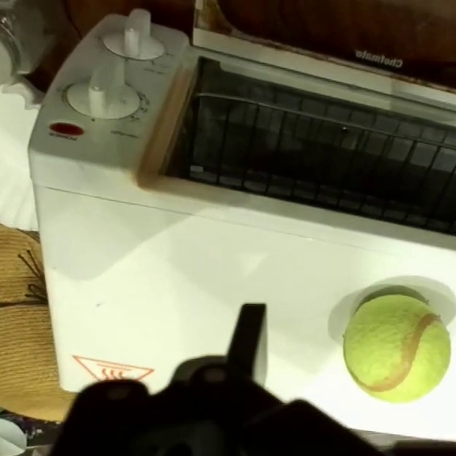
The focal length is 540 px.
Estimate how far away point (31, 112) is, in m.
0.413
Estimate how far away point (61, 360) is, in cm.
38.1
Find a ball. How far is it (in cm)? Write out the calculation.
Pixel: (396, 350)
Edge pixels: (344, 331), (448, 365)
Apparent size = sqrt((448 - 344)^2 + (365 - 331)^2) = 109 px
Physical size: about 6.3 cm
Distance from the camera = focal length * physical size / apparent size = 540 * 6.3 / 109 = 31.2 cm
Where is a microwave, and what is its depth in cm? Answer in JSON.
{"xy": [149, 272], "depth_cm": 31.9}
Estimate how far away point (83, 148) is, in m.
0.280
